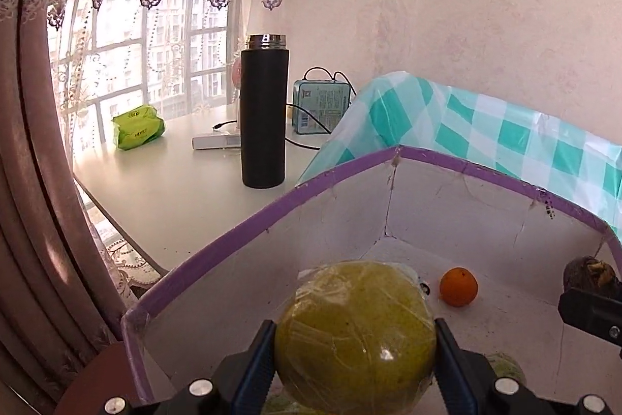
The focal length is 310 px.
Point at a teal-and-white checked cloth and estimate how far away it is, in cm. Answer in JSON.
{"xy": [600, 174], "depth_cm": 44.7}
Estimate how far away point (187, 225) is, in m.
0.34
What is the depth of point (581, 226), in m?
0.26
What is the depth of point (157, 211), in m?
0.36
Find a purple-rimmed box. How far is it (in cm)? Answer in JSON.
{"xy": [428, 211], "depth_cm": 34.5}
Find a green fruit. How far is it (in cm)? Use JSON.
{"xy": [355, 339], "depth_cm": 9.0}
